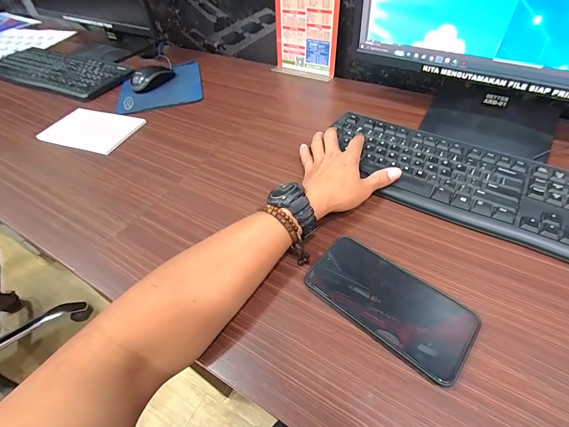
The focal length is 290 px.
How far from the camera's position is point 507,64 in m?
0.402

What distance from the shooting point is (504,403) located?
239mm

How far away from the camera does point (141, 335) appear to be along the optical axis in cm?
24.4

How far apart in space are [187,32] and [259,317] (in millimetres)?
853

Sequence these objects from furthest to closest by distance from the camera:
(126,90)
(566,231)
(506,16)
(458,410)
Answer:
(126,90), (506,16), (566,231), (458,410)

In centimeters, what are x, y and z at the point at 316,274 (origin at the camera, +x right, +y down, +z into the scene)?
(3.6, 6.7, 32.5)

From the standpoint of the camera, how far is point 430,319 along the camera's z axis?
0.906ft

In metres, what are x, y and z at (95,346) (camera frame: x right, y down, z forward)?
(-0.143, 0.102, 0.234)

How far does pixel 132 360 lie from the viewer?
0.788ft

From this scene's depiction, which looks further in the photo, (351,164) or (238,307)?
(351,164)

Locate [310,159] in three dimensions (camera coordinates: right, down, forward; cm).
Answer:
(3.8, -7.8, 42.4)

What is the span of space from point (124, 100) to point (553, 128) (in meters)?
0.808

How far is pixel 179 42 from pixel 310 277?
0.873 metres

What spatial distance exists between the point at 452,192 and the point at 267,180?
266 millimetres

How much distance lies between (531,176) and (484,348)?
0.249 meters

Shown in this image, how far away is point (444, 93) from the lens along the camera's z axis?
53.6 centimetres

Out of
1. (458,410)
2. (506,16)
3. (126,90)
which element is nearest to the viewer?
(458,410)

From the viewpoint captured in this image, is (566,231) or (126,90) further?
(126,90)

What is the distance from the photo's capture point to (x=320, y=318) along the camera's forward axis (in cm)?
30.1

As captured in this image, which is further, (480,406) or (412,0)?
(412,0)

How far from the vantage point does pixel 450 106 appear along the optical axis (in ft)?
1.662

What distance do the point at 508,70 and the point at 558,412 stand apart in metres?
0.422

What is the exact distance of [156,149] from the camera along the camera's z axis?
576 mm
